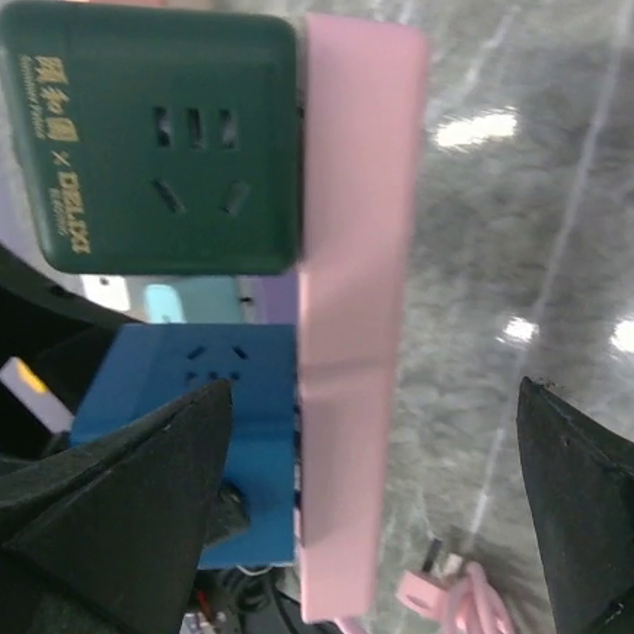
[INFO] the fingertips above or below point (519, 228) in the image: below
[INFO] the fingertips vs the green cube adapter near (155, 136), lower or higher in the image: lower
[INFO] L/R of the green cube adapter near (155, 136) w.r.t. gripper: left
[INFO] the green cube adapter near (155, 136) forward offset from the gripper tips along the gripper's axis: 19mm
